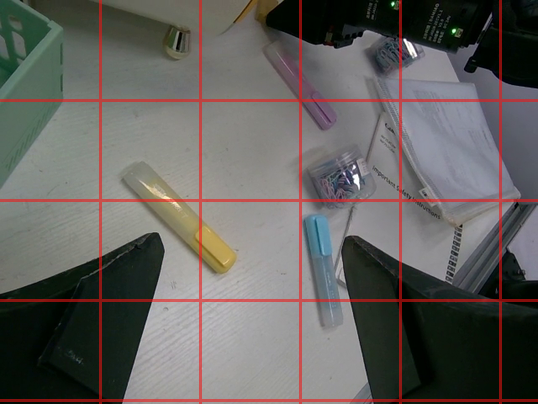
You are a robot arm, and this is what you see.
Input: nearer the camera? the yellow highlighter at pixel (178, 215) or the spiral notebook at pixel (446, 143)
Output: The yellow highlighter
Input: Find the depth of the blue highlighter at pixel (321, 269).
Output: 34.4 cm
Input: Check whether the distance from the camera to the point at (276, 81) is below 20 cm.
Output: No
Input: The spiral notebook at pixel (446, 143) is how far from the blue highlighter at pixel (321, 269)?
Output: 32.8 cm
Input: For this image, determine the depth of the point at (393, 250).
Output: 41.4 cm
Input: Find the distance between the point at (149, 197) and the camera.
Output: 27.0 cm
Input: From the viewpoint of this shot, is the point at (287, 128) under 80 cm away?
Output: Yes
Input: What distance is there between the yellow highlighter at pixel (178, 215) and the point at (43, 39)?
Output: 14.8 cm
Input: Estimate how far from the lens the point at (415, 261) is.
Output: 42.7 cm
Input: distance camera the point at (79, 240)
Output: 24.5 cm
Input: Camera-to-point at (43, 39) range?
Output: 17.8 cm
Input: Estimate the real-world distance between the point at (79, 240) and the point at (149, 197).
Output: 6.1 cm
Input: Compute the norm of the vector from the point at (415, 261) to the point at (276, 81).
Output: 28.6 cm
